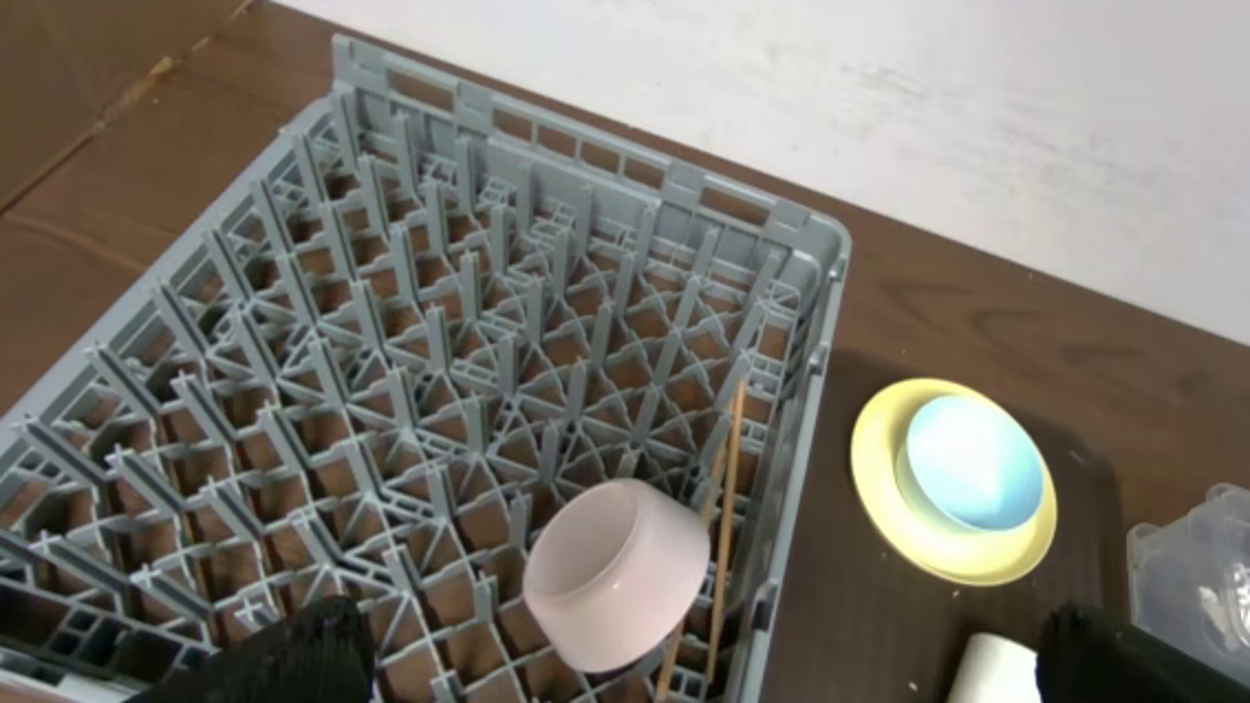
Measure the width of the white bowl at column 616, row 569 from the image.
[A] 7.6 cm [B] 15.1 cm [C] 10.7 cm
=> [C]
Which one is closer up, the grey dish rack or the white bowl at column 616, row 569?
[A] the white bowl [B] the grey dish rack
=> [A]
